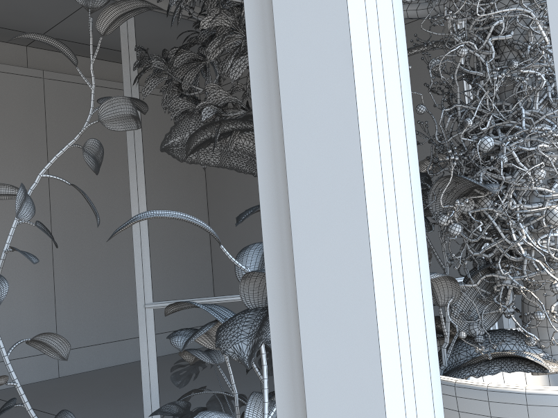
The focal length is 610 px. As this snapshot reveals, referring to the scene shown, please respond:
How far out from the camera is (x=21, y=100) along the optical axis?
756 cm

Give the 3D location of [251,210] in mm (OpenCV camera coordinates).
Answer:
(-54, 3, 1181)

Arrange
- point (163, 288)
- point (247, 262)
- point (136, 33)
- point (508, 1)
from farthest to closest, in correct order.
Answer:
1. point (163, 288)
2. point (136, 33)
3. point (508, 1)
4. point (247, 262)

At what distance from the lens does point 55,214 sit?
7.72 metres

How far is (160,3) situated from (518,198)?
21.7 ft

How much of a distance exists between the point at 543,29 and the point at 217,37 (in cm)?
72

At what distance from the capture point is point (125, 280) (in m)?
8.32

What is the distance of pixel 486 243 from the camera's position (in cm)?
264

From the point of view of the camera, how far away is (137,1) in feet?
4.08

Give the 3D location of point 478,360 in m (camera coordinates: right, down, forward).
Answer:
(0.33, 0.25, 1.01)

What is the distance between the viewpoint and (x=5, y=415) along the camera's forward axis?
225 inches

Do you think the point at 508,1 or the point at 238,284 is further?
the point at 238,284

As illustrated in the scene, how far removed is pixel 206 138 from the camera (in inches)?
59.7

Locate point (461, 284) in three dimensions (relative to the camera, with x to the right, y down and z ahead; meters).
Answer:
(0.31, 0.13, 1.04)

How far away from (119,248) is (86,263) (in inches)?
20.3

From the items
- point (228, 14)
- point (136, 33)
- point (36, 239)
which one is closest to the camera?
point (228, 14)

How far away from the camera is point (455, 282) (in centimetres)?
98

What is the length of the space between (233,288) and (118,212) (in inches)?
79.7

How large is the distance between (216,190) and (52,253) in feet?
8.73

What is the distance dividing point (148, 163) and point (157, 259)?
1.38m

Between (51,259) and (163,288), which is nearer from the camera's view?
(51,259)

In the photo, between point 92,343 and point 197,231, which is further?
point 197,231

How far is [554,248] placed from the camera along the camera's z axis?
2.99 ft
